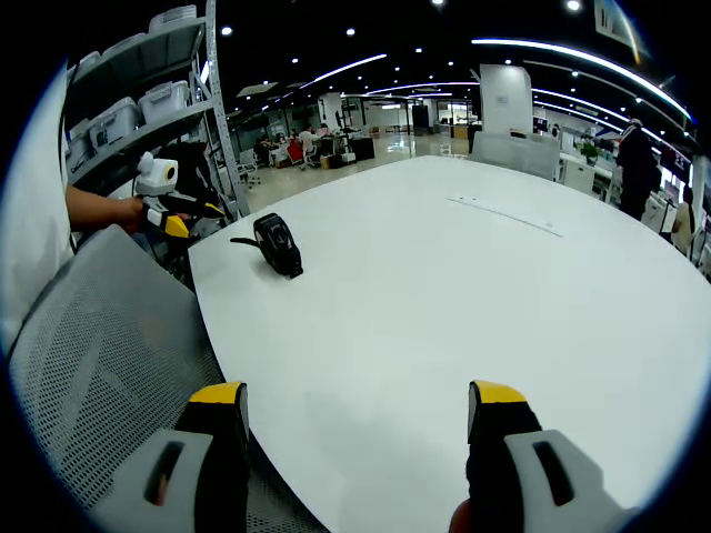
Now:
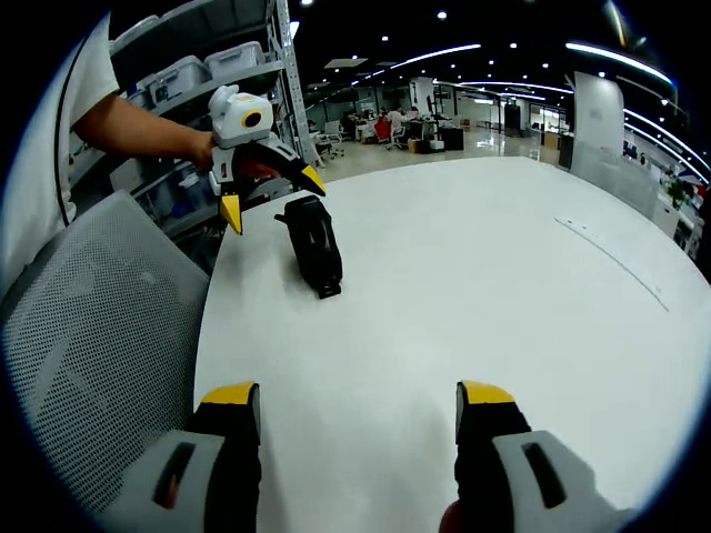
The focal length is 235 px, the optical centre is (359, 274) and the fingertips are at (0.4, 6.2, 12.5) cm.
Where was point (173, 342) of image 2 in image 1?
[184, 344]
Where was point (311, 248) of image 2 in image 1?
[280, 246]
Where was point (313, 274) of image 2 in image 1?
[284, 265]
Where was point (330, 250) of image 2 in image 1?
[291, 246]
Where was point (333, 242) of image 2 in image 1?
[292, 241]
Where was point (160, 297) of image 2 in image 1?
[162, 308]
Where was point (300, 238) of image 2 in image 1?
[272, 240]
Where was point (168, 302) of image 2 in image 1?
[170, 312]
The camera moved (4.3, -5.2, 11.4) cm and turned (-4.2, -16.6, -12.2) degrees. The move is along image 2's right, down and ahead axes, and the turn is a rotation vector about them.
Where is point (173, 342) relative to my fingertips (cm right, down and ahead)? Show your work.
In image 1: (184, 344)
Lens distortion: too large to triangulate
Depth by eye ≈ 19.6 cm
Right of the camera ≈ -21.0 cm
Down from the camera ≈ 7.7 cm
From the fingertips = (right, down, depth) - fingertips = (-21.0, 7.7, 19.6) - (0.4, 6.2, 12.5) = (-21.4, 1.5, 7.1) cm
If I closed now, would that point be between the fingertips? no
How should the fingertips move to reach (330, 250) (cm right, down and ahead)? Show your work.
In image 1: (291, 246)
Lens distortion: small
Without the rotation = (291, 246) rotated by (4.2, 16.6, 12.2) degrees = (369, 223)
Parallax in x = 369 - 330 = 39 px
Pixels from centre = 369 - 359 = 10 px
Depth = (focal length × move right - pixels from centre × move ahead) / parallax = (235 × 4.3 - 10 × 11.4) / 39 = (1010.5 - 114) / 39 = 896.5 / 39 = 23.0 cm
Right of the camera = (x - centre x) × depth / focal length = (330 - 359) × 23.0 / 235 = -2.8 cm
Down from the camera = (y - centre y) × depth / focal length = (250 - 274) × 23.0 / 235 = -2.3 cm
From the fingertips = (right, down, depth) - fingertips = (-2.8, -2.3, 23.0) - (0.4, 6.2, 12.5) = (-3.2, -8.5, 10.5) cm
If I closed now, would that point be between the fingertips? no
